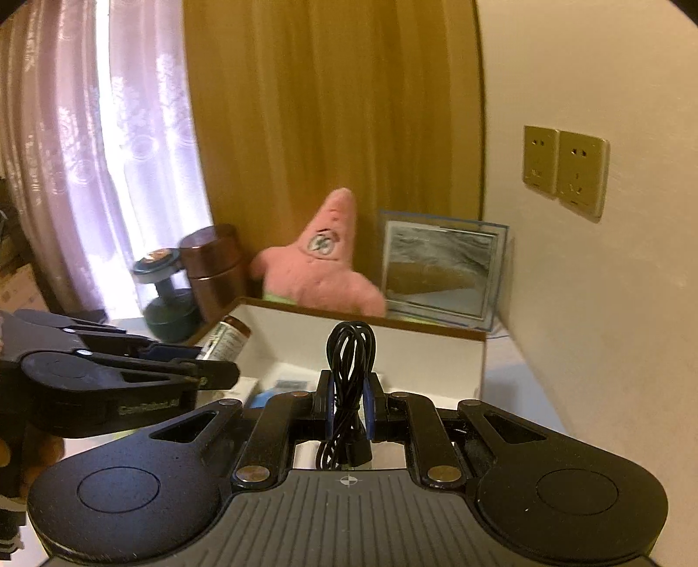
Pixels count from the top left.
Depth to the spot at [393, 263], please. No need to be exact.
55 cm

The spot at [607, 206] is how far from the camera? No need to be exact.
24 cm

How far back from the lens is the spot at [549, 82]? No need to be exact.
28 cm

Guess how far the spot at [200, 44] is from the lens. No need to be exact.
38 cm

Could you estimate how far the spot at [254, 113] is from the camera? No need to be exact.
46 cm

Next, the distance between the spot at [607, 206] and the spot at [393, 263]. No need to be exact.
36 cm

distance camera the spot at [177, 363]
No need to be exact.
16 cm

